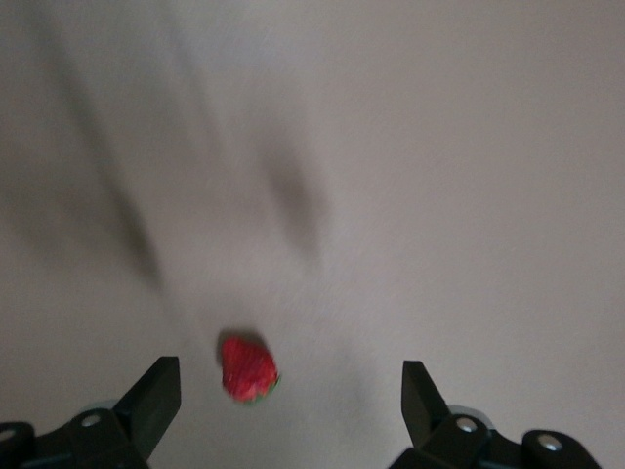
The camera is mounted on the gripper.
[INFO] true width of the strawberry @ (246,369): 3.0cm.
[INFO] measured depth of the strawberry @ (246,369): 21.1cm.
